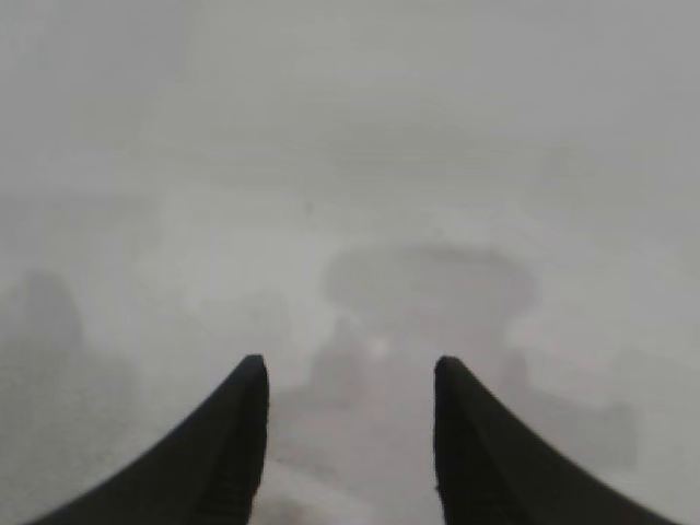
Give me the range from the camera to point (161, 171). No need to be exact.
About 10 inches.
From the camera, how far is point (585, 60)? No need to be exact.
Looks like 10 inches.
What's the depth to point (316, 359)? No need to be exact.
It's about 9 inches away.
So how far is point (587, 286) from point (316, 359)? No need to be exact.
Close to 5 inches.
